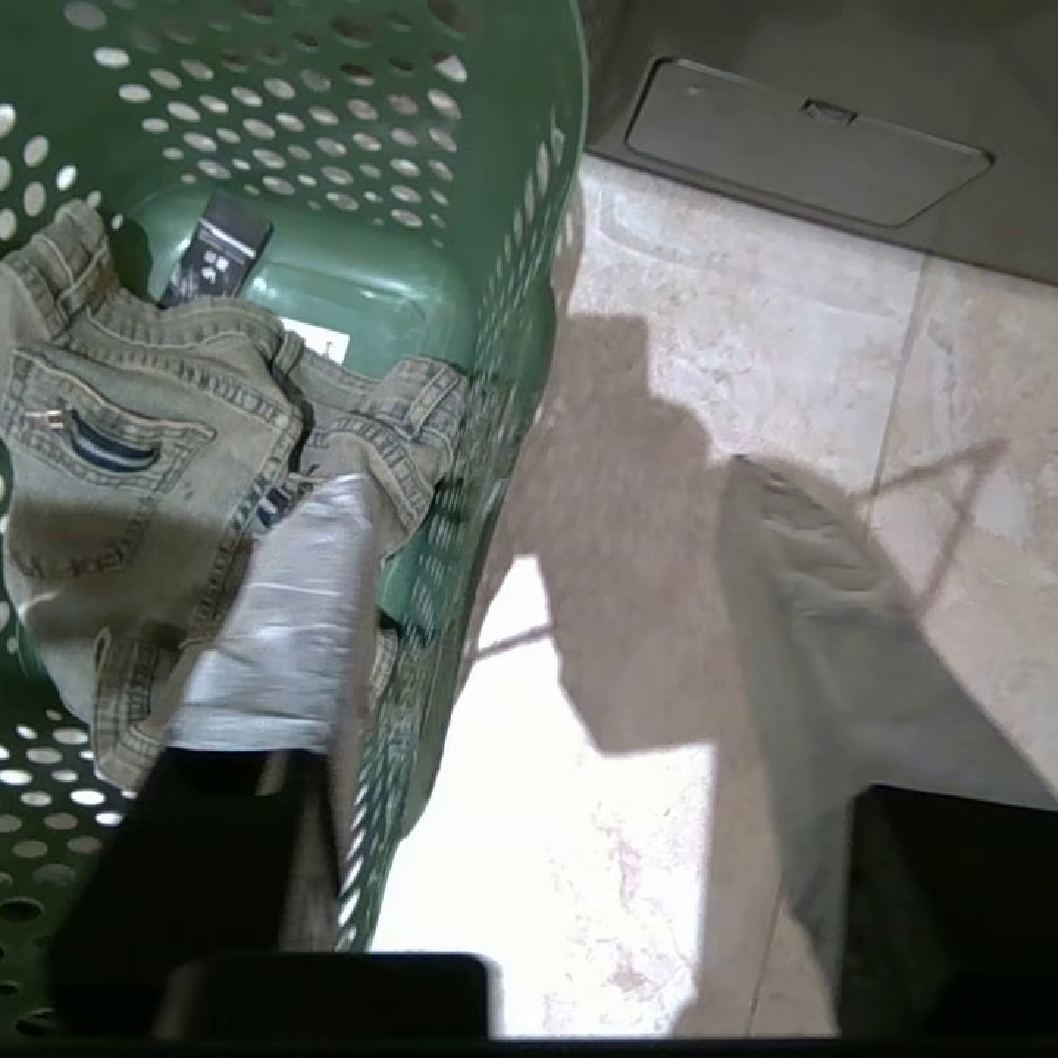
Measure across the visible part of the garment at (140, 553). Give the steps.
Real span ≈ 25.3 cm
Endpoints: (72, 709), (251, 305)
Span in pixels = √((251 - 72)² + (709 - 305)²) = 442 px
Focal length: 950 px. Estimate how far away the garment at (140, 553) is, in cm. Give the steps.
Depth = focal length × real span / span in pixels = 950 × 25.3 / 442 = 54.4 cm
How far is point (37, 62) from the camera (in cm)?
41.8
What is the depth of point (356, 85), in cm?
40.5
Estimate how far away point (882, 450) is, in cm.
58.6
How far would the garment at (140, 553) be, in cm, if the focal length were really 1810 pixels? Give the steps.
Depth = focal length × real span / span in pixels = 1810 × 25.3 / 442 = 103.6 cm
